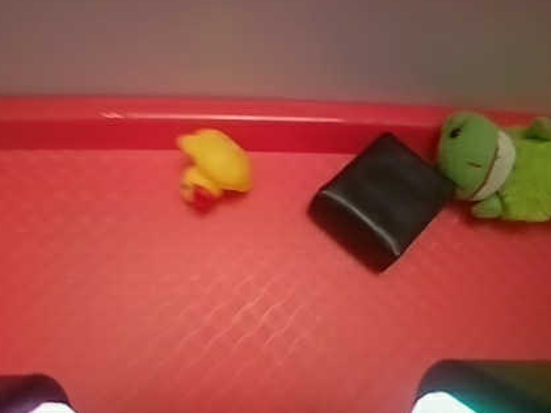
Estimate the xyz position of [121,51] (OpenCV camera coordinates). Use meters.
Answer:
(-0.063, -0.064, 0.176)

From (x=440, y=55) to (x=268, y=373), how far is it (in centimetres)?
15.0

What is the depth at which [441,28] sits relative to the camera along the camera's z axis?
6.95 inches

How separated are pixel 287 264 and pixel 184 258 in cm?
4.6

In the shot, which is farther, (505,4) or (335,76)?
(335,76)

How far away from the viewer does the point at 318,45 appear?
18.2 cm

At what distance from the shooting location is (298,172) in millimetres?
208

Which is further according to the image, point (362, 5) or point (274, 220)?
point (274, 220)

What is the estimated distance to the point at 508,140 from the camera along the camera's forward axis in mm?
192

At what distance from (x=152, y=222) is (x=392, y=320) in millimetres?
115

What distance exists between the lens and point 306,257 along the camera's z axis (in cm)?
19.4

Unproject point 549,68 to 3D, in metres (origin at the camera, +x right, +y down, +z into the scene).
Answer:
(0.119, -0.060, 0.196)

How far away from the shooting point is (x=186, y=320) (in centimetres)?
17.8

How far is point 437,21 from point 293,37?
0.181 feet

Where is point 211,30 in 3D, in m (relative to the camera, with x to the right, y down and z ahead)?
(-0.024, -0.068, 0.171)

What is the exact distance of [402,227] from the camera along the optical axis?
18.1 centimetres

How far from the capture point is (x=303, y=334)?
18.2cm

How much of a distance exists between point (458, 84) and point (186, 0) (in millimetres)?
124

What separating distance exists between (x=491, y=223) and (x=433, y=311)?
53 millimetres

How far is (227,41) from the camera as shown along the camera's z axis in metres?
0.18
